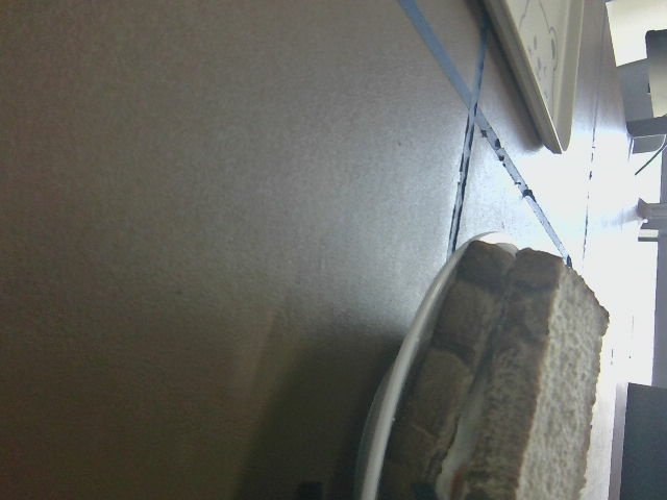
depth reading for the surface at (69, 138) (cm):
9.4
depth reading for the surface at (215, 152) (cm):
12.3
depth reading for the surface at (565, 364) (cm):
17.7
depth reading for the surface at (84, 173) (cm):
9.7
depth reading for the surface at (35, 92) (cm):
8.9
